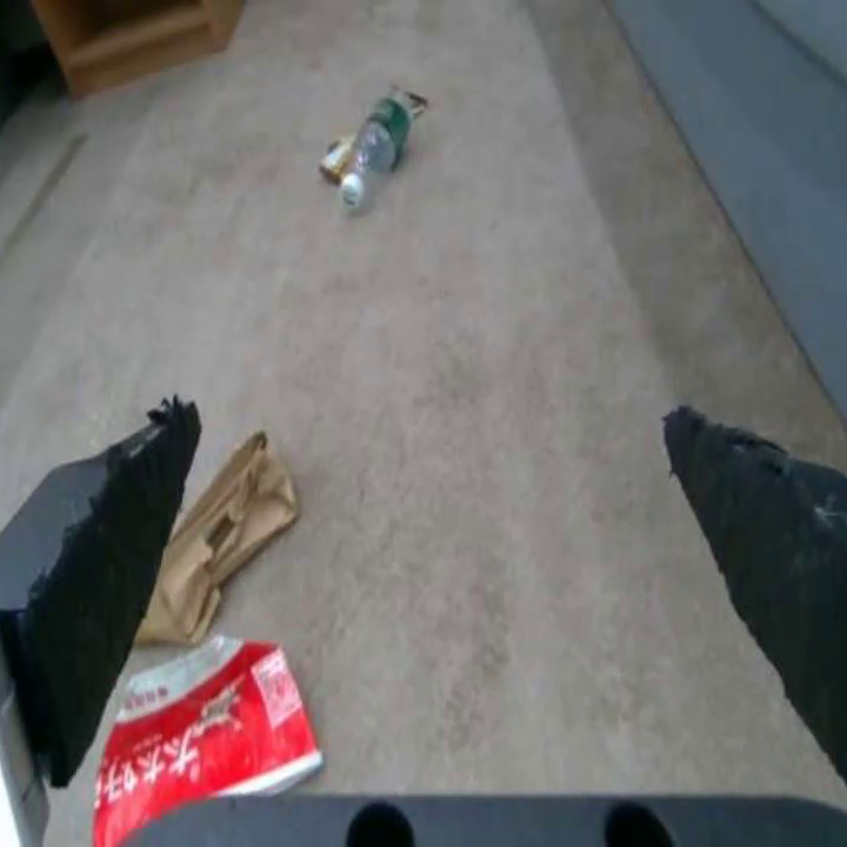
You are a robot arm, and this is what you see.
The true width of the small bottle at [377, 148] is 7cm.
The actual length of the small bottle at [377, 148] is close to 16cm.
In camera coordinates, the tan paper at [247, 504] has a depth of 52cm.
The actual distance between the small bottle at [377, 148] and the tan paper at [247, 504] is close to 47cm.
